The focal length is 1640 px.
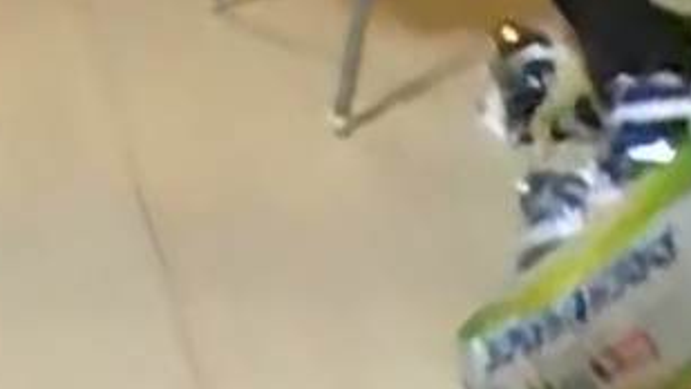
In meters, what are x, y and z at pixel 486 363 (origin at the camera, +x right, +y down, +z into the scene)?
(0.133, 0.160, 1.559)

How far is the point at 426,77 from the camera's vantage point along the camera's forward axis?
2.376 metres

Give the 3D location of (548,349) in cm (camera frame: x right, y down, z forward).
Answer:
(17.1, 13.1, 138.9)

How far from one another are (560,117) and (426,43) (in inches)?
14.26

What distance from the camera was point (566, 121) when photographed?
215.0 cm

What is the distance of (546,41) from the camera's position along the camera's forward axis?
7.539 feet

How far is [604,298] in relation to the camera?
1.281 meters

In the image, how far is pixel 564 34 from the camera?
2265mm

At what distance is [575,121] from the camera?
7.080ft

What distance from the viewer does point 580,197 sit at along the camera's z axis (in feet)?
5.954

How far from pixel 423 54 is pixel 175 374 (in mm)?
1229

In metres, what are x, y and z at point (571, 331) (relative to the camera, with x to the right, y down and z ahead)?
(0.183, 0.112, 1.342)

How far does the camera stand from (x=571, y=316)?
1.336 meters

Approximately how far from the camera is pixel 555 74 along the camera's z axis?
7.338ft
